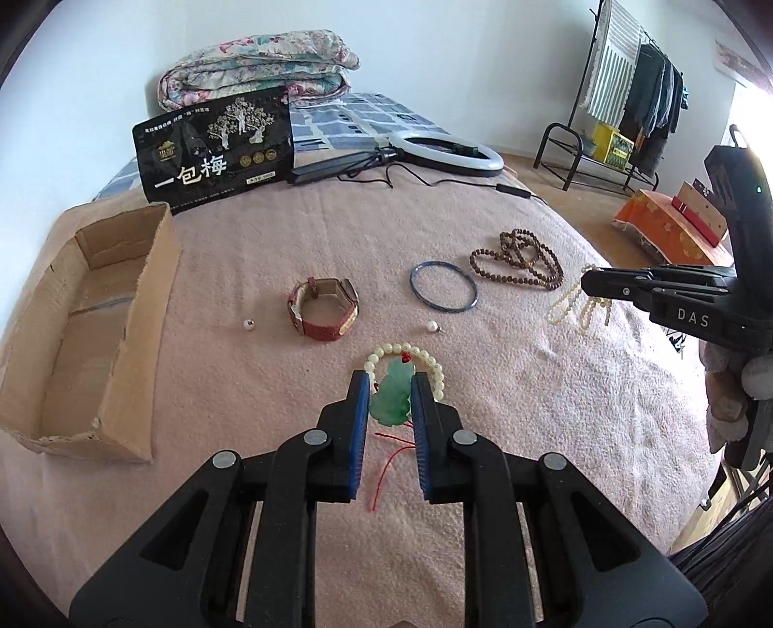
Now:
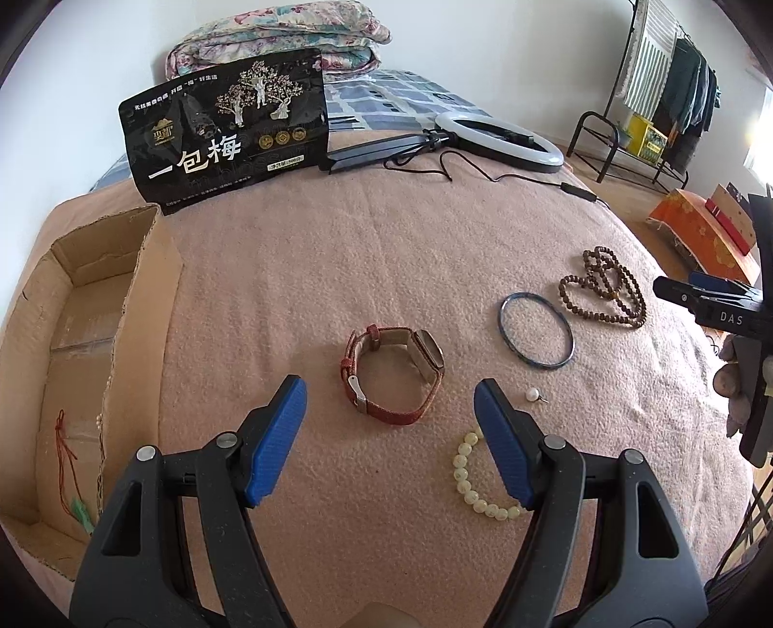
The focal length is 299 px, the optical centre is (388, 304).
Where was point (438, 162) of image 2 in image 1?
[384, 173]
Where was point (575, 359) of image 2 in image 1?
[478, 307]
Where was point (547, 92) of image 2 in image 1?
[514, 107]
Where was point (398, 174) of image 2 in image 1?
[348, 184]
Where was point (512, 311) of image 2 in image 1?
[423, 273]
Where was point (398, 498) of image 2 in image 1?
[321, 390]
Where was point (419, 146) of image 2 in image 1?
[368, 161]
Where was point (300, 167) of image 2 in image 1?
[272, 181]
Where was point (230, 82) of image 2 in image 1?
[218, 114]
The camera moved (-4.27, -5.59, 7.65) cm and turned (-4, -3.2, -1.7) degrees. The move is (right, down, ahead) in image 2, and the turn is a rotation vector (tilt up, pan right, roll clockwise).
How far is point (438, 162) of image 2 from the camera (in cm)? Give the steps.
Same point in image 1: (384, 173)
Lens distortion: too large to triangulate
Estimated depth ~ 37.3 cm
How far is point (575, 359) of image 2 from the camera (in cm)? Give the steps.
Same point in image 1: (478, 307)
Lens distortion: too large to triangulate
Estimated depth ~ 19.4 cm
